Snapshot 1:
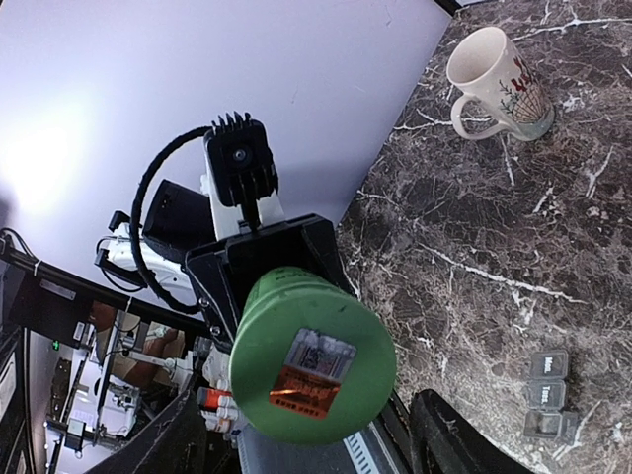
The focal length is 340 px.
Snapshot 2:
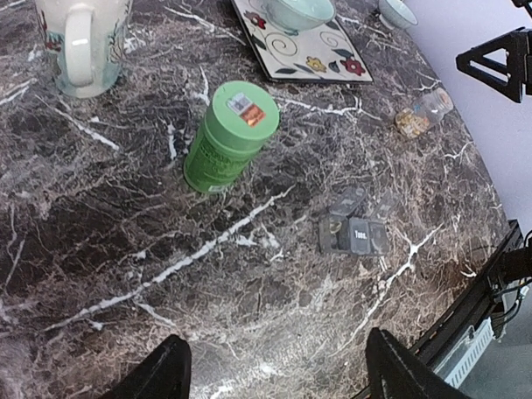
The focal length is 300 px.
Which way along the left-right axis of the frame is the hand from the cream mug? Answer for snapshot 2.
right

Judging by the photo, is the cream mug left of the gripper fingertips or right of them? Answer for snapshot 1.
right

